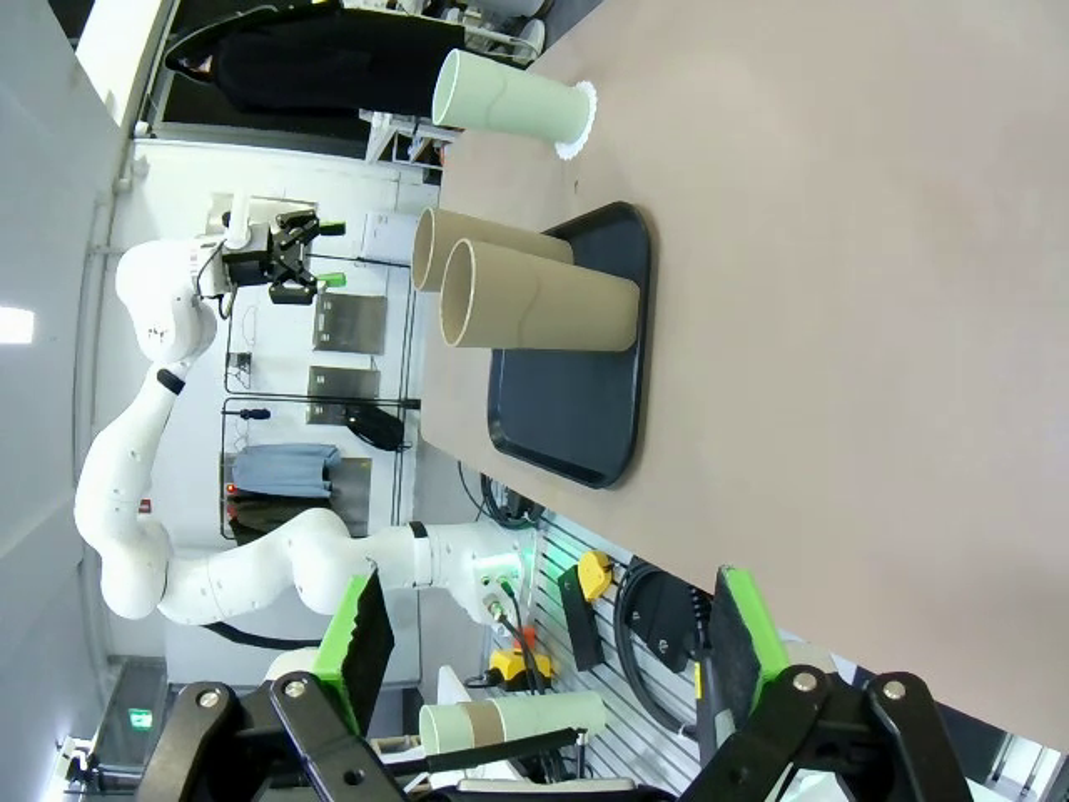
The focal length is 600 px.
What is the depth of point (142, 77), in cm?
327.2
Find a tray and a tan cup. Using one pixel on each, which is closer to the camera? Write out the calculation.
Tray: pixel (562, 408), depth ~ 63.7 cm
Tan cup: pixel (506, 299), depth ~ 44.4 cm
Depths: 44.4 < 63.7
Closer: tan cup
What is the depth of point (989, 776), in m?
0.289
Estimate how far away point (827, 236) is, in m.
0.334
